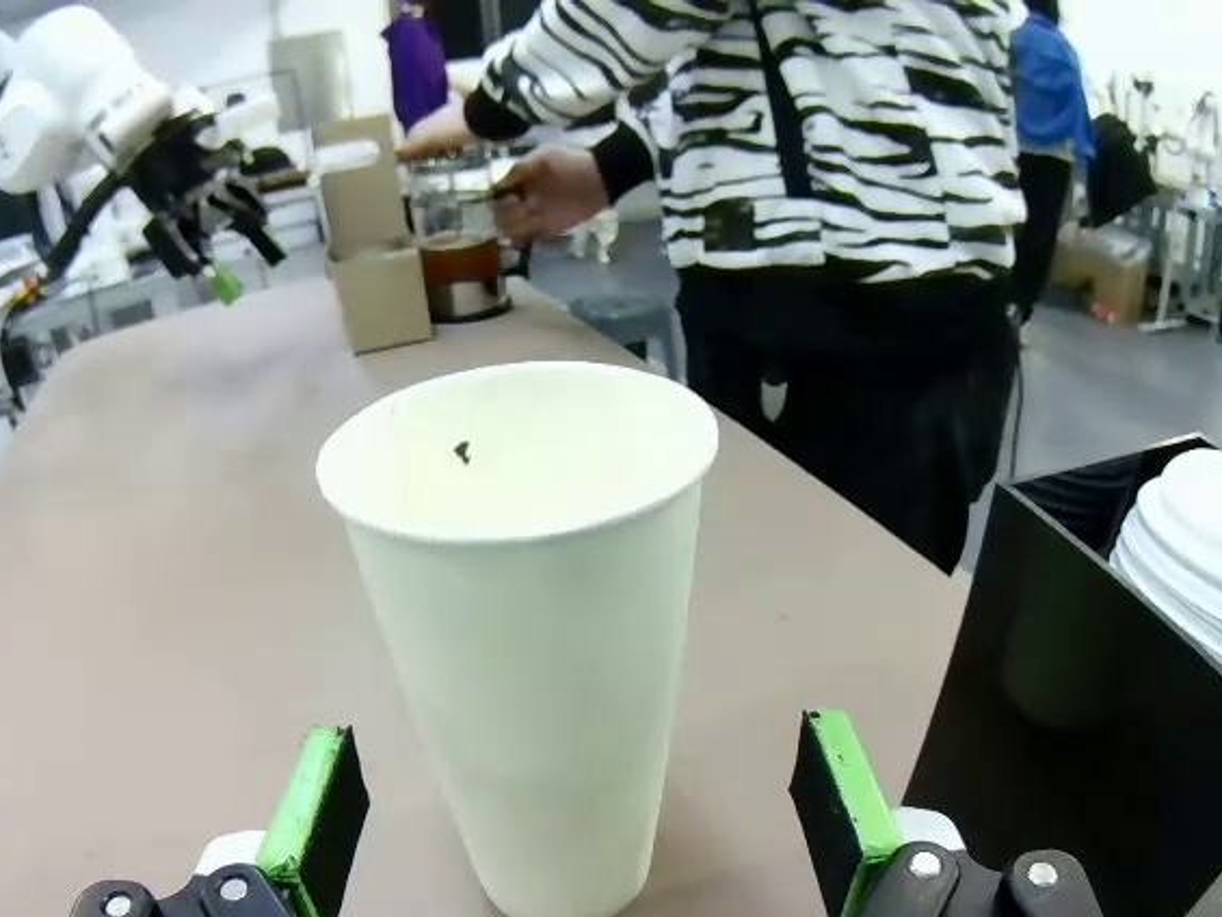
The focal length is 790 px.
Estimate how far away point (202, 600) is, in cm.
41.4
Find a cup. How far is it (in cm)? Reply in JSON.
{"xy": [535, 628], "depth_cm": 15.2}
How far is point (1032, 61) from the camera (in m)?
2.151
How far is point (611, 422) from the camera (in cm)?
20.1
